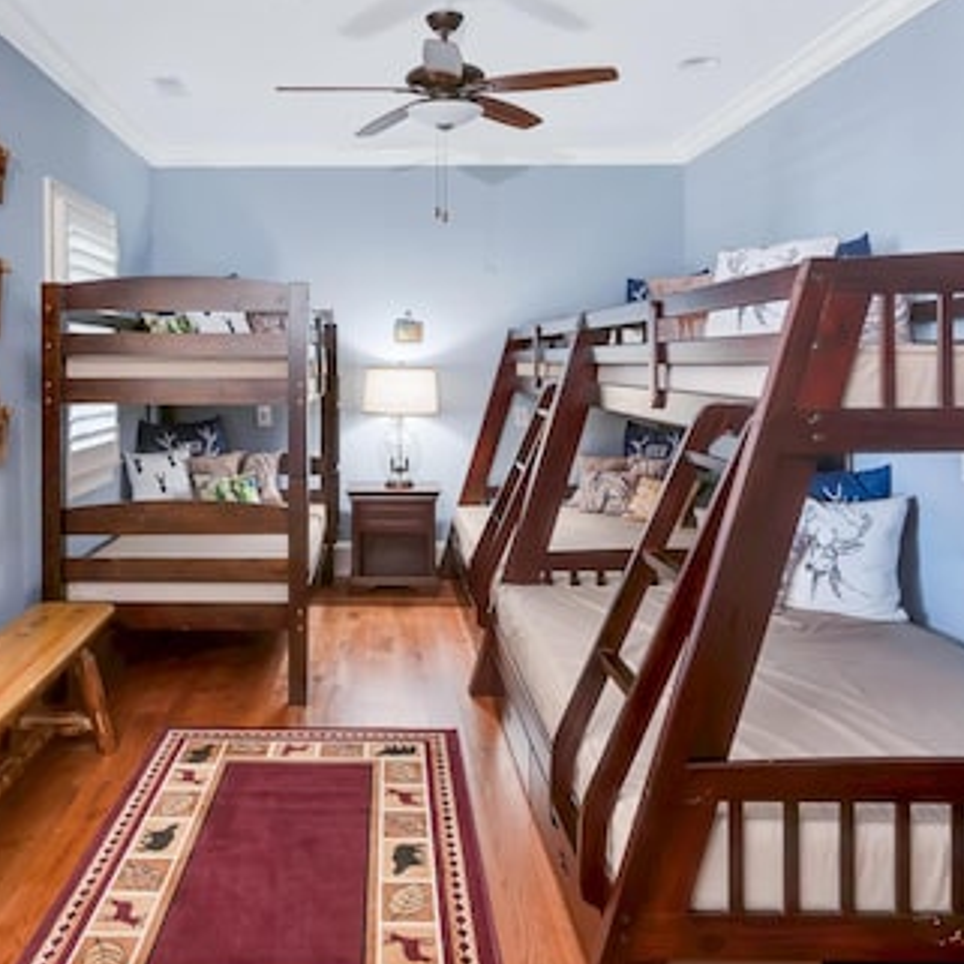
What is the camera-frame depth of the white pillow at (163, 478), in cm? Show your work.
Opposite edges: (126, 474), (190, 474)
Actual size across the view ≈ 33.4 cm
Size in pixels = 190 - 126 = 64 px
Focal length ≈ 870 px
Depth = focal length · actual size / size in pixels = 870 · 33.4 / 64 = 454.0 cm
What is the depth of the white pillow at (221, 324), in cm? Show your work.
Opposite edges: (188, 322), (248, 323)
Actual size across the view ≈ 29.8 cm
Size in pixels = √((248 - 188)² + (323 - 322)²) = 60 px
Depth = focal length · actual size / size in pixels = 870 · 29.8 / 60 = 432.1 cm
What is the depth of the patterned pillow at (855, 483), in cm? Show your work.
Opposite edges: (809, 489), (892, 482)
Actual size across the view ≈ 30.9 cm
Size in pixels = √((892 - 809)² + (489 - 482)²) = 83 px
Depth = focal length · actual size / size in pixels = 870 · 30.9 / 83 = 323.9 cm
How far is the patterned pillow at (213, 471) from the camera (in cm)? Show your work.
Opposite edges: (187, 466), (245, 466)
Actual size across the view ≈ 31.4 cm
Size in pixels = 245 - 187 = 58 px
Depth = focal length · actual size / size in pixels = 870 · 31.4 / 58 = 471.0 cm
